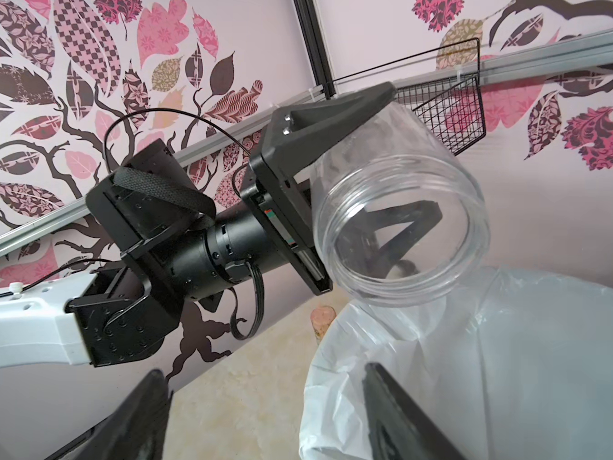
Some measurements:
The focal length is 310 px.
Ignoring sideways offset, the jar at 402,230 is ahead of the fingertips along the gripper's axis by 3 in.
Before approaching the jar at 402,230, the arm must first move 3 in to the right and 0 in up.
